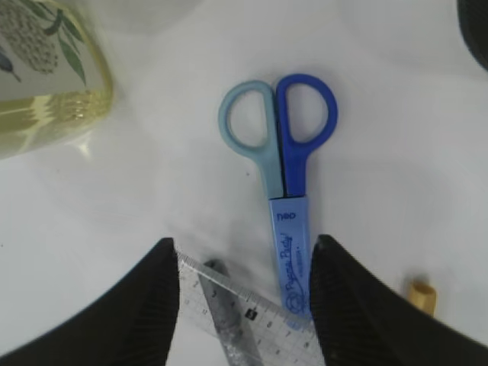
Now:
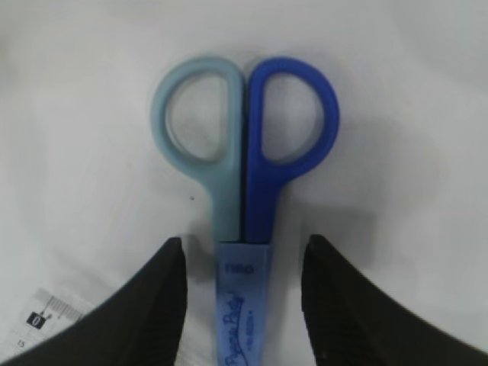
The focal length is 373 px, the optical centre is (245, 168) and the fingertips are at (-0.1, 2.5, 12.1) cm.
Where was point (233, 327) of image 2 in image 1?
[288, 260]
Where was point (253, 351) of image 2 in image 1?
[304, 276]
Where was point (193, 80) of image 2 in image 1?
[242, 96]
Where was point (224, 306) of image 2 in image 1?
[279, 244]
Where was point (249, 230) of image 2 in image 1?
[289, 189]
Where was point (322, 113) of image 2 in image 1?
[326, 106]
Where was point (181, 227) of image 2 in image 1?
[243, 195]
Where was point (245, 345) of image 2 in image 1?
[298, 273]
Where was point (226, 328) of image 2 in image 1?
[283, 261]
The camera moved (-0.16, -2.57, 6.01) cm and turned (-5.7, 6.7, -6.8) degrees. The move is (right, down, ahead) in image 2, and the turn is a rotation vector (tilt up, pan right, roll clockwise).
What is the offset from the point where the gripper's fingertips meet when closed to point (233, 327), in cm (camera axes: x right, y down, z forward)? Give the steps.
Same point in image 1: (288, 260)
Lens distortion: small
Corrected for the turn = (288, 260) rotated by (5.7, -6.7, 6.8) degrees = (235, 223)
Parallax in y = 223 - 327 = -104 px
Pixels from centre = 223 - 168 = 55 px
Depth = (focal length · move down - pixels from centre · move ahead) / parallax = (373 · (-2.57) - 55 · 6.01) / (-104) = (-958.61 - 330.55) / (-104) = -1289.16 / (-104) = 12.4 cm
Right of the camera = (x - centre x) · depth / focal length = (233 - 245) · 12.4 / 373 = -0.4 cm
Down from the camera = (y - centre y) · depth / focal length = (327 - 168) · 12.4 / 373 = 5.3 cm
Offset = (right, down, depth) - fingertips = (-0.4, 5.3, 12.4) - (-0.1, 2.5, 12.1) = (-0.3, 2.8, 0.3) cm
Is that point where the fingertips would close? no
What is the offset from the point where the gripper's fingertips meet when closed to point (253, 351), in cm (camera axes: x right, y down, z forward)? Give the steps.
Same point in image 1: (304, 276)
Lens distortion: small
Corrected for the turn = (304, 276) rotated by (5.7, -6.7, 6.8) degrees = (249, 239)
Parallax in y = 239 - 351 = -112 px
Pixels from centre = 239 - 168 = 71 px
Depth = (focal length · move down - pixels from centre · move ahead) / parallax = (373 · (-2.57) - 71 · 6.01) / (-112) = (-958.61 - 426.71) / (-112) = -1385.32 / (-112) = 12.4 cm
Right of the camera = (x - centre x) · depth / focal length = (253 - 245) · 12.4 / 373 = 0.3 cm
Down from the camera = (y - centre y) · depth / focal length = (351 - 168) · 12.4 / 373 = 6.1 cm
Offset = (right, down, depth) - fingertips = (0.3, 6.1, 12.4) - (-0.1, 2.5, 12.1) = (0.4, 3.6, 0.3) cm
Is that point where the fingertips would close? no
